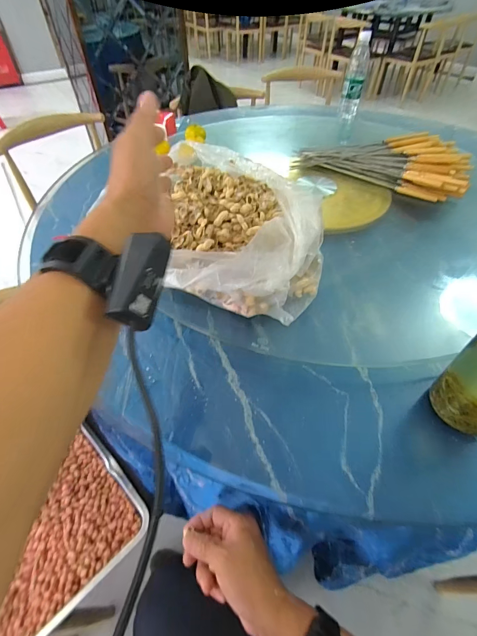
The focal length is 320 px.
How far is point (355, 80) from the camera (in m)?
1.002
